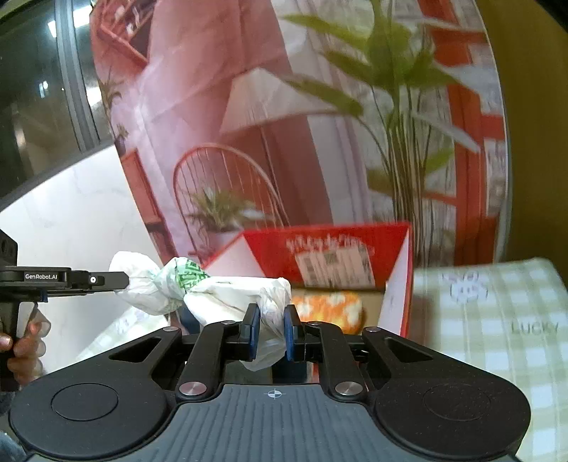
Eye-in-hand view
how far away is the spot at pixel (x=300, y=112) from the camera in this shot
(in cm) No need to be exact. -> ~49cm.
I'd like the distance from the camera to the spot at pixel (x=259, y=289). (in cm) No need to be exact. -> ~14cm.
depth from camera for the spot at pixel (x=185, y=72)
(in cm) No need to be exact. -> ~57cm.
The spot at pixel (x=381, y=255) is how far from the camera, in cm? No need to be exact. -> ~39cm.
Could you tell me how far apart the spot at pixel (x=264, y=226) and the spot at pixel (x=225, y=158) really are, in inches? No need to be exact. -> ~8in.
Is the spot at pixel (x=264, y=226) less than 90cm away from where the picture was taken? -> Yep.
